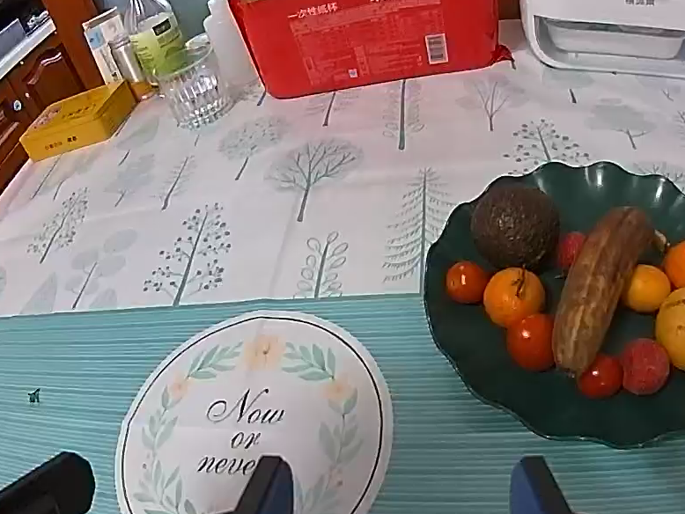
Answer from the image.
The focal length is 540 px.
### Is the dark green plate seen at 548,404 on the right-hand or left-hand side of the red package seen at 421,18 in this picture?
A: left
B: right
B

### When the dark green plate seen at 548,404 is the comparison point, does the red package sit farther from the camera or closer to it?
A: farther
B: closer
A

### Relative to the camera, is the dark round fruit seen at 513,216 closer or farther than the red package?
A: closer
B: farther
A

### Would you say the dark round fruit seen at 513,216 is wider than 4 cm?
A: No
B: Yes
B

### Using the dark round fruit seen at 513,216 as the anchor, which vertical direction in the image is the dark green plate seen at 548,404? Select up or down.
A: up
B: down
B

### Toward the red package in the image: is the dark round fruit seen at 513,216 moved up or down?
A: down
B: up
B

